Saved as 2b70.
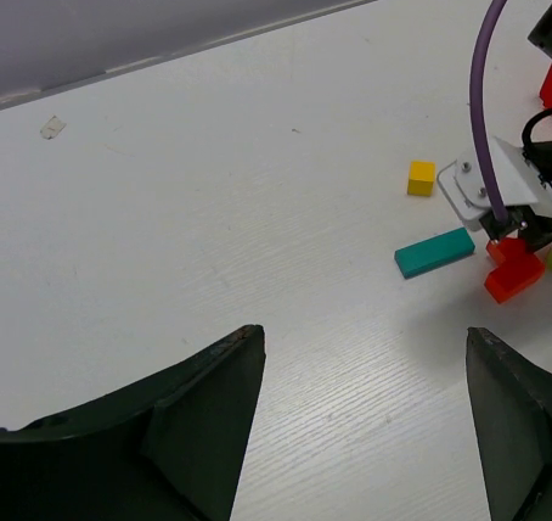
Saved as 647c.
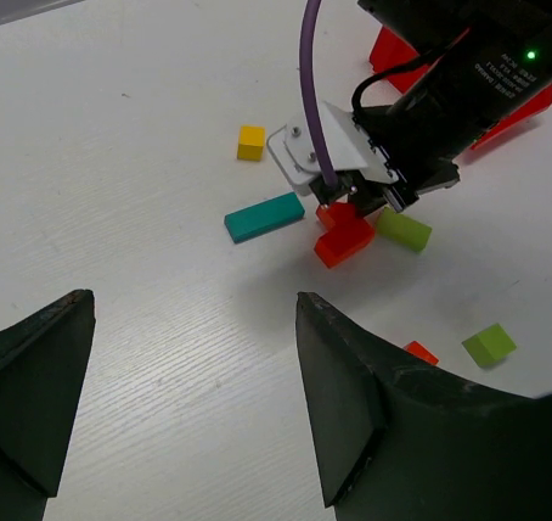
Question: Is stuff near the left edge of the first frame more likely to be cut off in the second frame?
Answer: Yes

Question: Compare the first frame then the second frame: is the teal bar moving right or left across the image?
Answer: Left

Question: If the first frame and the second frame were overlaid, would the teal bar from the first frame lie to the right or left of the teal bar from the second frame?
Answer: Right

